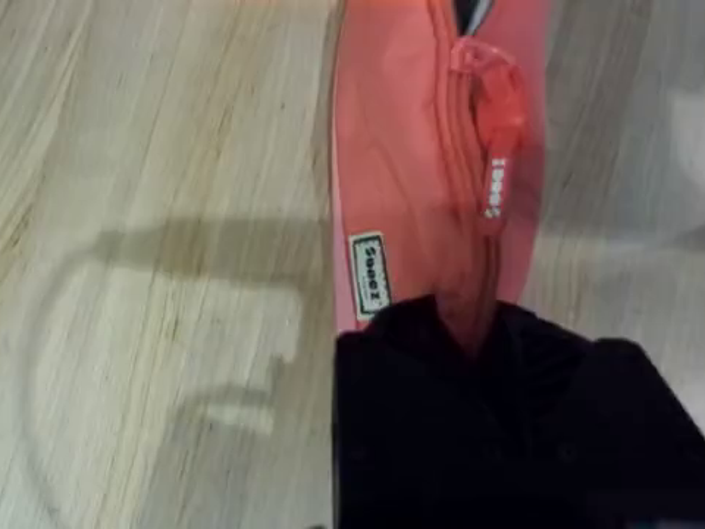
what depth is the spot at (554, 152) at
Measure in cm.

28

What depth would a depth sensor at the camera report for the spot at (146, 276), in cm?

25

Given 11 cm, is the spot at (90, 58) nearer the camera than that?

No.

Who is nearer to the camera, the spot at (389, 68) or the spot at (661, 87)?

spot at (389, 68)

Determine the distance from the spot at (90, 58) to the spot at (146, 276). Measure in cm.

11

